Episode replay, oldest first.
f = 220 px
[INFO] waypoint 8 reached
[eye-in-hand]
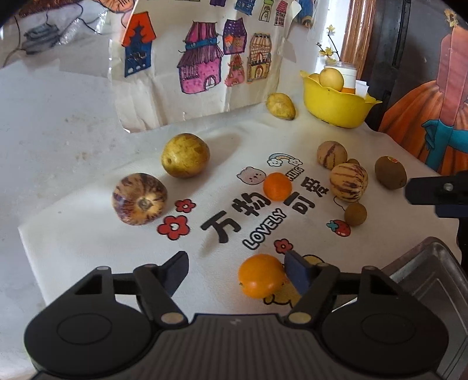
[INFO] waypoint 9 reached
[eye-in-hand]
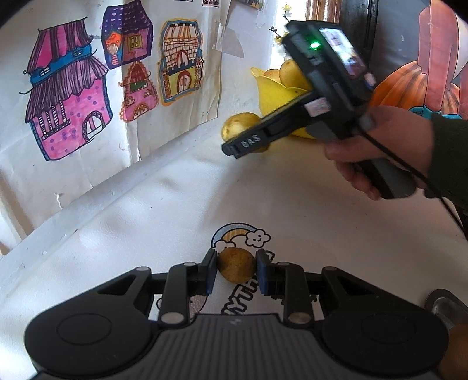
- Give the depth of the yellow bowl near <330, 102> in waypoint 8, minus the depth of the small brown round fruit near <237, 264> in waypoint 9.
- 27.9cm
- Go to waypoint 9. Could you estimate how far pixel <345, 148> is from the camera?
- Roughly 18.1cm
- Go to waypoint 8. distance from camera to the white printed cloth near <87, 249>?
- Roughly 16.8cm
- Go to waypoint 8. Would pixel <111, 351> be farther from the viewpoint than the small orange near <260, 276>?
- No
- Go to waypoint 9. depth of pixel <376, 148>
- Roughly 15.9cm
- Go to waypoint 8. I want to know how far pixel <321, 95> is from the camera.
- Roughly 42.3cm
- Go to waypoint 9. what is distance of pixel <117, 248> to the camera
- Roughly 16.9cm
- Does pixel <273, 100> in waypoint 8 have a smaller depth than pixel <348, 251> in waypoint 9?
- No
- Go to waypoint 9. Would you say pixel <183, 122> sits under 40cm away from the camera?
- Yes
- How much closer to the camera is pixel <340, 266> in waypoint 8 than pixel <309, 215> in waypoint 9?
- 3.1cm
